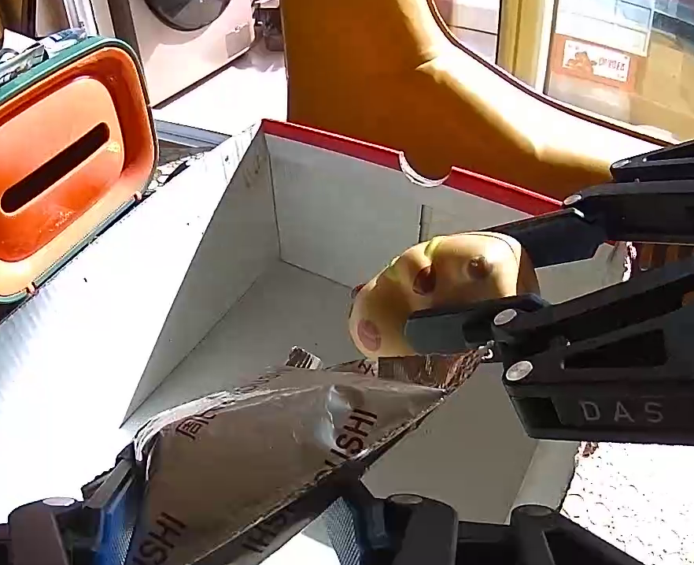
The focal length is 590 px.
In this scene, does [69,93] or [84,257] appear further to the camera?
[69,93]

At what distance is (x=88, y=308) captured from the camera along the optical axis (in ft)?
0.809

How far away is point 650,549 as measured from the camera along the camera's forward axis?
25.1cm

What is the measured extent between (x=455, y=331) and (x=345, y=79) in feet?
1.669

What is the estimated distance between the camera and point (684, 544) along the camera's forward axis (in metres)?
0.252

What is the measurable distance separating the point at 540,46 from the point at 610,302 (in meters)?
0.942

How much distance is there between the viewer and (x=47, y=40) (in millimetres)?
345

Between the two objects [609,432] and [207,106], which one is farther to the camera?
[207,106]

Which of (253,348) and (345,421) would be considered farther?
(253,348)

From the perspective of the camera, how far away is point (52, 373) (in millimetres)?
235

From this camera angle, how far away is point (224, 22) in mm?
1900

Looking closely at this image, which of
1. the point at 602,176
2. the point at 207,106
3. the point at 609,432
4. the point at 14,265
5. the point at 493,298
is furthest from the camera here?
the point at 207,106

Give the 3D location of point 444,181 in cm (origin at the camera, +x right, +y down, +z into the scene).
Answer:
(4.9, -5.0, 28.7)

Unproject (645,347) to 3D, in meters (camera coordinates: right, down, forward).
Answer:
(0.063, 0.012, 0.112)

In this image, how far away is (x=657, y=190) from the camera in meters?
0.169

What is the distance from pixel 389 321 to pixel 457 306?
0.021 meters

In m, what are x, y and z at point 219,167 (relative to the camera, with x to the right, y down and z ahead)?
(-0.066, -0.061, 0.303)

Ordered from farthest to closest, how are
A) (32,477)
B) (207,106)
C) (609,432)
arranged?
(207,106), (32,477), (609,432)

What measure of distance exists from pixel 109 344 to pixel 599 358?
0.738ft

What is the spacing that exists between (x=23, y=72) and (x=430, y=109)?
16.00 inches

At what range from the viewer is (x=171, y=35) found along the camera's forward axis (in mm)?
1672

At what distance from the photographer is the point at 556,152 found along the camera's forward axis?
23.48 inches

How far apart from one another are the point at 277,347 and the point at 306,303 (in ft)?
0.125
